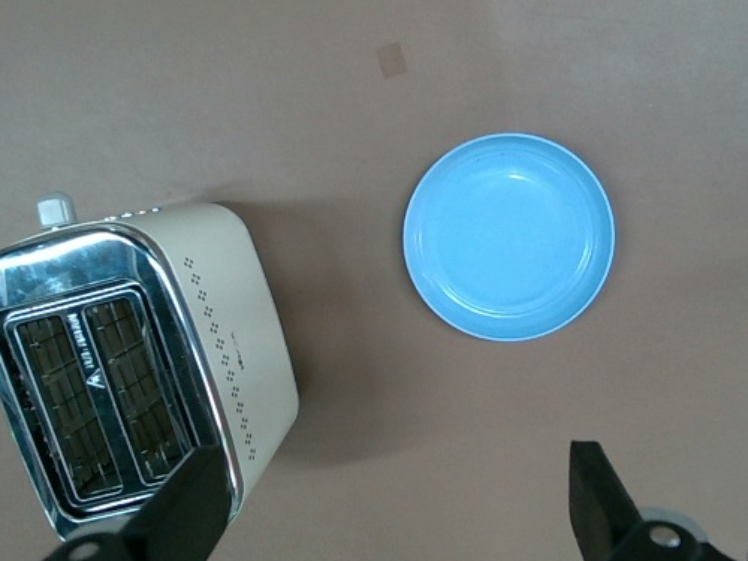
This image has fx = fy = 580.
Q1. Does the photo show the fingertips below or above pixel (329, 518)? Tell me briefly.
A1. In the photo, the fingertips are above pixel (329, 518).

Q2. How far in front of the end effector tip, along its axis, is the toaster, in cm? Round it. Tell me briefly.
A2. 26 centimeters.

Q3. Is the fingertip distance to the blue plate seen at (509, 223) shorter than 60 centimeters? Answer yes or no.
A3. yes

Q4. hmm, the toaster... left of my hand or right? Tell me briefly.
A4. Left for the toaster.

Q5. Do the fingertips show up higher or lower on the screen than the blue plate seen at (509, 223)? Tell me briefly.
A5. In the shot, the fingertips appear lower than the blue plate seen at (509, 223).

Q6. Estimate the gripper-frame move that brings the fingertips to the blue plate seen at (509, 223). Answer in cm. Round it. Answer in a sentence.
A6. It's 8 centimeters to the right, 4 centimeters up and 40 centimeters forward in the gripper's frame.

